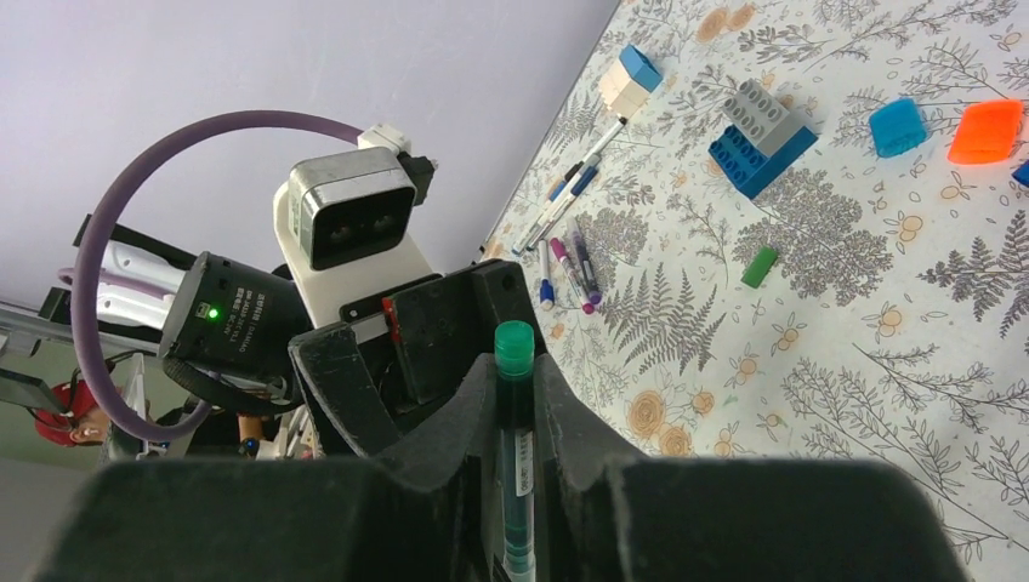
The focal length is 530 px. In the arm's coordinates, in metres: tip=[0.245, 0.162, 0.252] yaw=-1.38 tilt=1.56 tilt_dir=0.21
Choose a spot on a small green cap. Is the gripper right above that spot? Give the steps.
Small green cap: pixel (515, 344)
Spot straight below the gripper: (920, 509)
Error right in the picture ≈ 0.016 m, ignoring height (the point only appears left of the landing spot because of the viewpoint)
Error up in the picture ≈ -0.007 m, ignoring height (the point only appears above the landing spot because of the viewpoint)
Picture right, in the arm's axes = (cos(yaw), sin(yaw)) = (cos(-1.38), sin(-1.38)) = (0.190, -0.982)
Picture up, in the arm's axes = (-sin(yaw), cos(yaw)) = (0.982, 0.190)
Move = error right * picture right + error up * picture up = 0.016 * (0.190, -0.982) + (-0.007) * (0.982, 0.190) = (-0.004, -0.017) m
Target = tip + move = (0.245, 0.162) + (-0.004, -0.017) = (0.241, 0.145) m
Distance to move = sqrt((-0.004)^2 + (-0.017)^2) = 0.017 m
Lined up (within 0.02 m)? 0.017 < 0.02, so yes
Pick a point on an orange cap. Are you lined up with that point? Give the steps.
Orange cap: pixel (985, 130)
Spot straight below the gripper: (920, 509)
Error right in the picture ≈ 0.117 m
Error up in the picture ≈ 0.171 m
Picture right, in the arm's axes = (cos(yaw), sin(yaw)) = (cos(-1.38), sin(-1.38)) = (0.190, -0.982)
Picture up, in the arm's axes = (-sin(yaw), cos(yaw)) = (0.982, 0.190)
Move = error right * picture right + error up * picture up = 0.117 * (0.190, -0.982) + 0.171 * (0.982, 0.190) = (0.190, -0.082) m
Target = tip + move = (0.245, 0.162) + (0.190, -0.082) = (0.435, 0.080) m
Distance to move = sqrt(0.190^2 + (-0.082)^2) = 0.207 m
Lined up (within 0.02 m)? 0.207 >= 0.02, so no
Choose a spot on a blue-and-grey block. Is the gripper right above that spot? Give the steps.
Blue-and-grey block: pixel (762, 140)
Spot straight below the gripper: (920, 509)
Error right in the picture ≈ 0.021 m, ignoring height (the point only appears left of the landing spot because of the viewpoint)
Error up in the picture ≈ 0.251 m
Picture right, in the arm's axes = (cos(yaw), sin(yaw)) = (cos(-1.38), sin(-1.38)) = (0.190, -0.982)
Picture up, in the arm's axes = (-sin(yaw), cos(yaw)) = (0.982, 0.190)
Move = error right * picture right + error up * picture up = 0.021 * (0.190, -0.982) + 0.251 * (0.982, 0.190) = (0.250, 0.027) m
Target = tip + move = (0.245, 0.162) + (0.250, 0.027) = (0.495, 0.189) m
Distance to move = sqrt(0.250^2 + 0.027^2) = 0.251 m
Lined up (within 0.02 m)? 0.251 >= 0.02, so no
